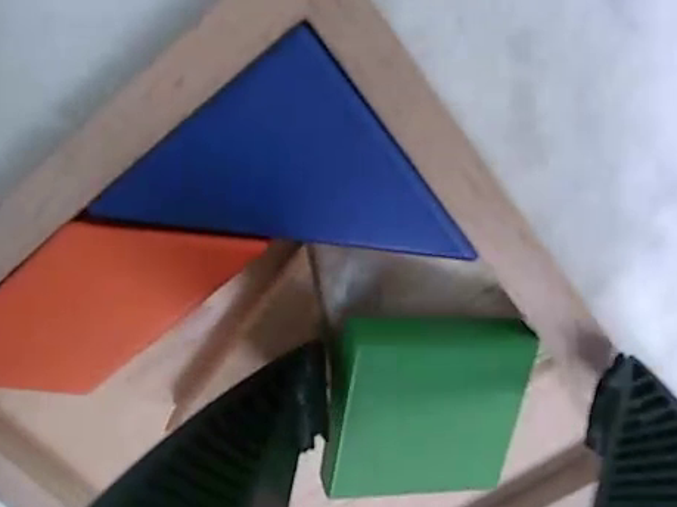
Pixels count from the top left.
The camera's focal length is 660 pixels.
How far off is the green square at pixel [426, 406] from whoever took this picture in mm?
123

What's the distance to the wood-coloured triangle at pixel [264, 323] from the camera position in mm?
128

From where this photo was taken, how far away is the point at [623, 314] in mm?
128

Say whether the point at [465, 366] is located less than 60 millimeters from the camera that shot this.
No

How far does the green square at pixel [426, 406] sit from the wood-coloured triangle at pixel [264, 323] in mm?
35

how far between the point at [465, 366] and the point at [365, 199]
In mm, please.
36

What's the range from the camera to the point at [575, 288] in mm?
125

